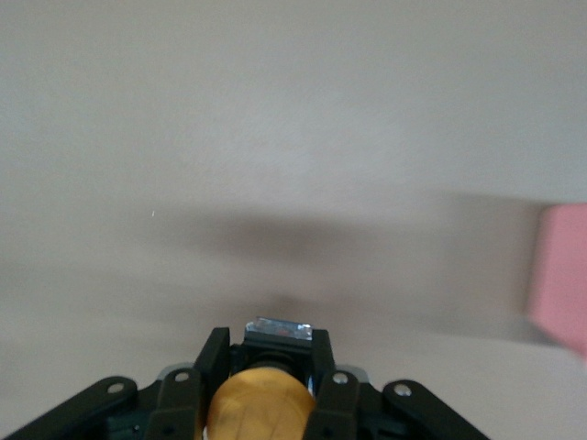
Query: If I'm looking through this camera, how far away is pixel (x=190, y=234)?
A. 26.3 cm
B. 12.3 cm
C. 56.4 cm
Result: A. 26.3 cm
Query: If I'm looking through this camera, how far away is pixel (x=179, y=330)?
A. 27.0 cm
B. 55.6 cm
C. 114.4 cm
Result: A. 27.0 cm
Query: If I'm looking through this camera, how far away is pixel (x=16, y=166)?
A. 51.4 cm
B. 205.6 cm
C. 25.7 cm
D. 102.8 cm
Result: C. 25.7 cm
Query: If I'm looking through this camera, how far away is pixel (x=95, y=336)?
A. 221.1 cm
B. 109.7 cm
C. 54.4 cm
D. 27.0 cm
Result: D. 27.0 cm
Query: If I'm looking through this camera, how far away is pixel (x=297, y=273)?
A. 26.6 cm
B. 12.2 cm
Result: A. 26.6 cm
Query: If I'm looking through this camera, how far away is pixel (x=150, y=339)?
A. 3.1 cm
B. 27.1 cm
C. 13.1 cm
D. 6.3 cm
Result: B. 27.1 cm
